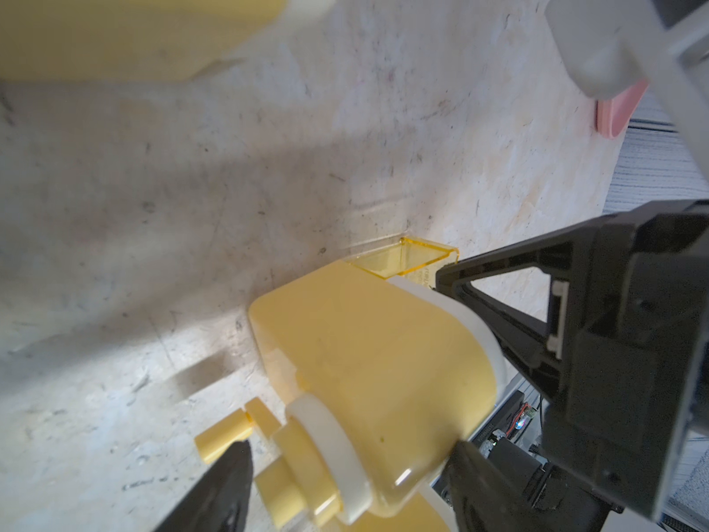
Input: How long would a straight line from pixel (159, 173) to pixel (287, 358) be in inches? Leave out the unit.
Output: 2.6
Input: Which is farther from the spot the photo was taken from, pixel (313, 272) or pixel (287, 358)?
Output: pixel (313, 272)
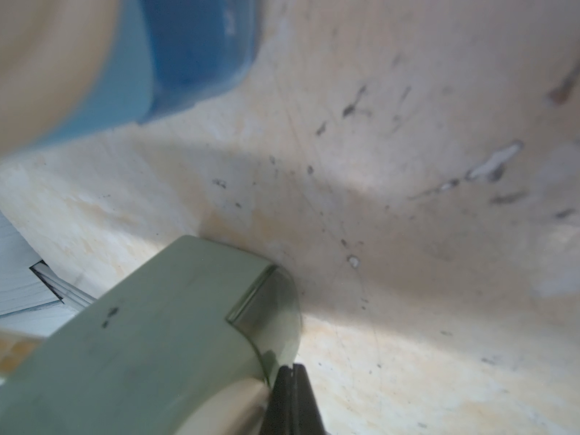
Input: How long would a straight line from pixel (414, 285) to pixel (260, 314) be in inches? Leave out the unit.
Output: 2.0
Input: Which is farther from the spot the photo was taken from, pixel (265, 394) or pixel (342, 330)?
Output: pixel (342, 330)
